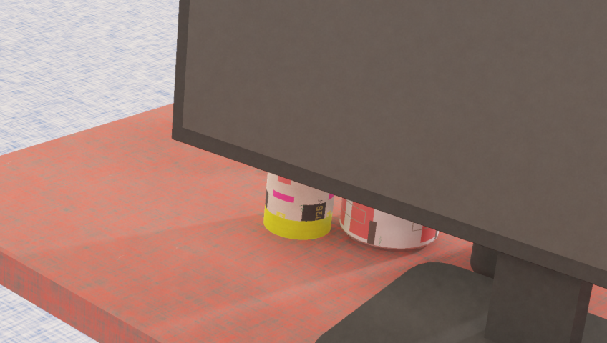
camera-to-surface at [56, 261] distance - 0.927 meters
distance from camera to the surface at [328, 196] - 0.987 meters
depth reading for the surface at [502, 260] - 0.841 meters
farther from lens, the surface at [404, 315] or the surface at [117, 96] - The surface at [117, 96]
